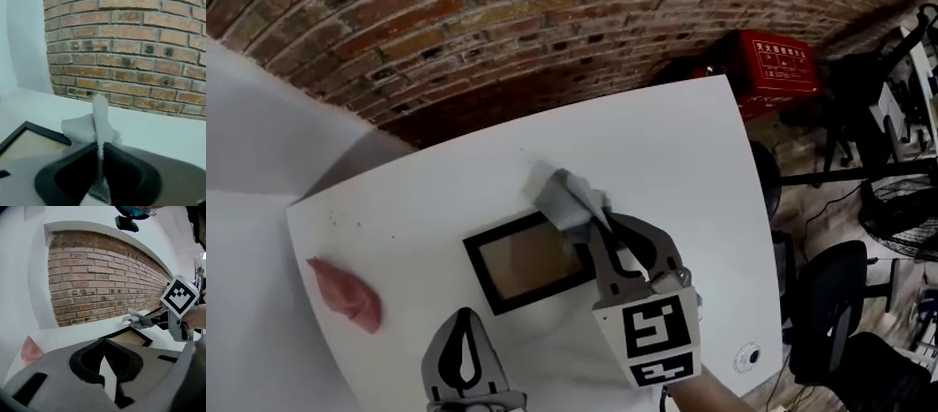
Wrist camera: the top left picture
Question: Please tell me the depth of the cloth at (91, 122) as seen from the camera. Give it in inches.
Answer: Roughly 5.1 in.

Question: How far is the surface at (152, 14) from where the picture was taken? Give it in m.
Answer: Roughly 0.271 m.

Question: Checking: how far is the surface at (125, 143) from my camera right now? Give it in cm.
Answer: Roughly 17.2 cm.

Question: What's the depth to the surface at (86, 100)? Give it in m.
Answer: Roughly 0.546 m.

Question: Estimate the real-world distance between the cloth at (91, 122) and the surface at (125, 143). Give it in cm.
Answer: Roughly 8.3 cm.

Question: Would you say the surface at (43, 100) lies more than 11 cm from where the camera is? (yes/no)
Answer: Yes.

